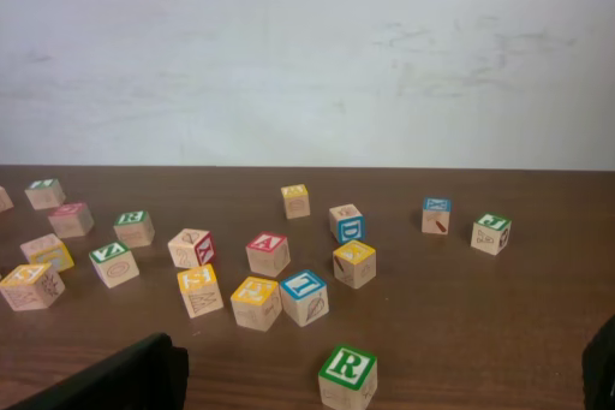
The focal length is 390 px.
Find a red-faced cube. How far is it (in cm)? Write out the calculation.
Location: (267, 248)
Endpoints: (248, 254), (288, 254)
Apparent size = 288 − 248 = 40 px
Physical size ≈ 4.1 cm
Distance = focal length × physical size / apparent size = 390 × 4.1 / 40 = 40.0 cm
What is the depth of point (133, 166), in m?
0.663
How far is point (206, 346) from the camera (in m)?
0.316
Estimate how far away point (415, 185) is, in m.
0.569
